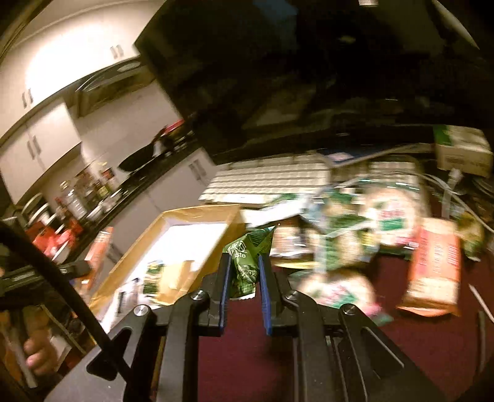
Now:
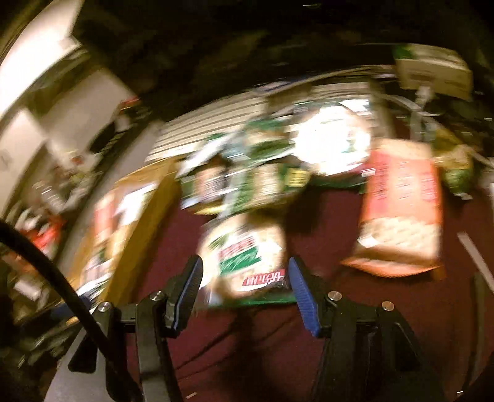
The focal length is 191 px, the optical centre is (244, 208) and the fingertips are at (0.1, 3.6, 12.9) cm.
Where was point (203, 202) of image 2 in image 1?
[286, 257]
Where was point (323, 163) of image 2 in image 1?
[383, 234]
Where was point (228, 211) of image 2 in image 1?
[324, 267]
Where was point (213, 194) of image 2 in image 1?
[295, 250]
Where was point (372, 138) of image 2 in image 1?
[417, 218]
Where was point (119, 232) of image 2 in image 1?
[172, 266]
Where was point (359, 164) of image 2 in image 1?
[408, 237]
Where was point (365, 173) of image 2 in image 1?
[412, 245]
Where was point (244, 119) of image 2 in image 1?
[310, 183]
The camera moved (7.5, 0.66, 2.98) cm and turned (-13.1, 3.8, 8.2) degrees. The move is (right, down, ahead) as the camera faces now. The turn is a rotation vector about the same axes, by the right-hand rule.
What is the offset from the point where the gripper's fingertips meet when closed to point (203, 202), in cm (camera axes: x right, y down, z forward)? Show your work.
Match in image 1: (286, 257)
Lens distortion: small
Without the rotation = (286, 257) rotated by (13.1, -3.8, -8.2) degrees = (275, 207)
Shift in x = 275 - 203 = 72 px
Pixels from centre = 275 - 244 = 31 px
Depth = (focal length * move right - pixels from centre * move ahead) / shift = (191 * 7.5 - 31 * 2.98) / 72 = (1432.5 - 92.38) / 72 = 1340.12 / 72 = 18.6 cm
Right of the camera = (x - centre x) * depth / focal length = (203 - 244) * 18.6 / 191 = -4.0 cm
Down from the camera = (y - centre y) * depth / focal length = (202 - 208) * 18.6 / 191 = -0.6 cm
From the fingertips = (right, down, depth) - fingertips = (-4.0, -0.6, 18.6) - (0.1, 3.6, 12.9) = (-4.1, -4.2, 5.7) cm
Between the fingers? no
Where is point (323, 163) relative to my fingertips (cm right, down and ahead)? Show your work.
Match in image 1: (383, 234)
Lens distortion: too large to triangulate
Estimated depth ~ 14.5 cm
Right of the camera ~ 6.5 cm
Down from the camera ~ -3.8 cm
From the fingertips = (right, down, depth) - fingertips = (6.5, -3.8, 14.5) - (0.1, 3.6, 12.9) = (6.4, -7.4, 1.6) cm
Between the fingers? no
